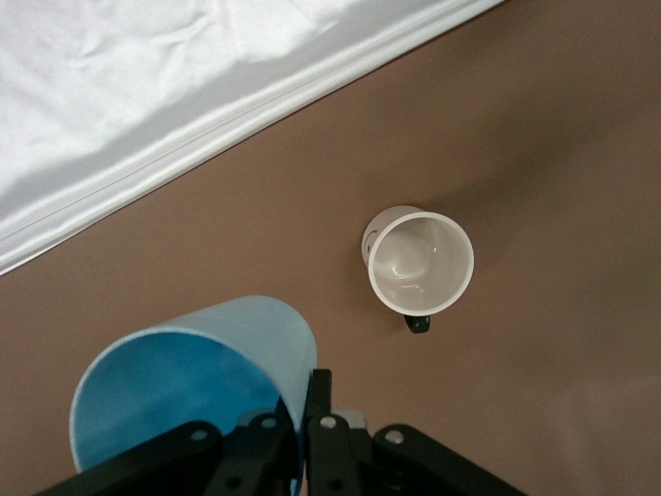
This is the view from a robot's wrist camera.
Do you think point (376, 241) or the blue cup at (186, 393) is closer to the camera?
the blue cup at (186, 393)
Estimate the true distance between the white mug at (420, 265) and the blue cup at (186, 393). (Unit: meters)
0.310 meters
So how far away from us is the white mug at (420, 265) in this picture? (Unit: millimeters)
435 millimeters
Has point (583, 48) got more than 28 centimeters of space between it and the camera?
yes
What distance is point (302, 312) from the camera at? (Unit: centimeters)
44.7 centimeters
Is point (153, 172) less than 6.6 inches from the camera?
no
